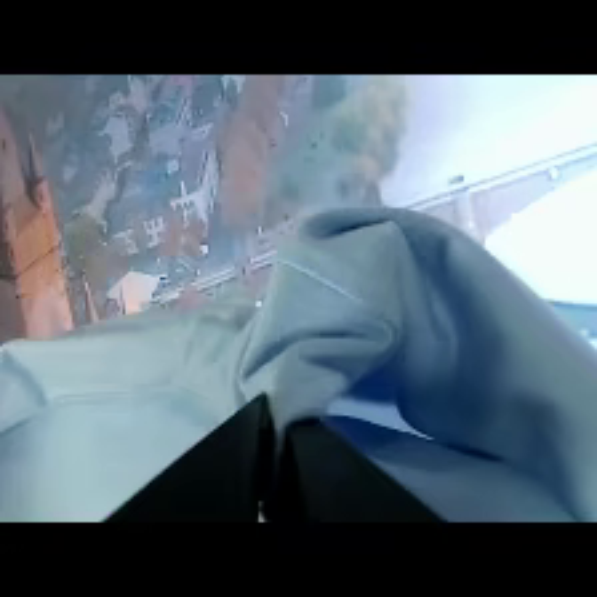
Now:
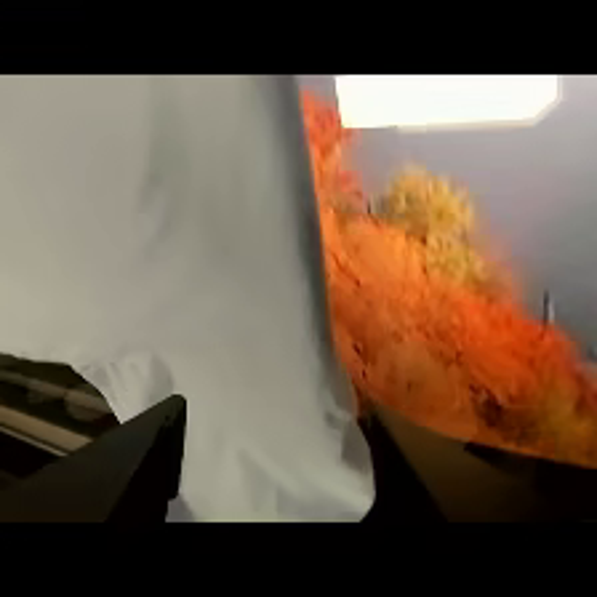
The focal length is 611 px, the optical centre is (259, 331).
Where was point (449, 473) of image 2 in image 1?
on the gripper
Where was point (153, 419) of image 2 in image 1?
on the gripper
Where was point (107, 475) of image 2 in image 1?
on the gripper
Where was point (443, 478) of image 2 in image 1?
on the gripper
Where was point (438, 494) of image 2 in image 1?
on the gripper
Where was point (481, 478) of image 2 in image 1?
on the gripper
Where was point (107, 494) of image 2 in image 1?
on the gripper
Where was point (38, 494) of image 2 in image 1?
on the gripper
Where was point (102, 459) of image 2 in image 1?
on the gripper
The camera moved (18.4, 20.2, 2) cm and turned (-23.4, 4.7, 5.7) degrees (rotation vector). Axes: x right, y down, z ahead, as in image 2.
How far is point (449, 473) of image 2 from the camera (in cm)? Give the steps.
Match in image 1: it moves with the camera, so can't triangulate
Depth ≈ 11.7 cm
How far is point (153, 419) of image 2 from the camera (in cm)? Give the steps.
Match in image 1: it moves with the camera, so can't triangulate
Depth ≈ 14.4 cm
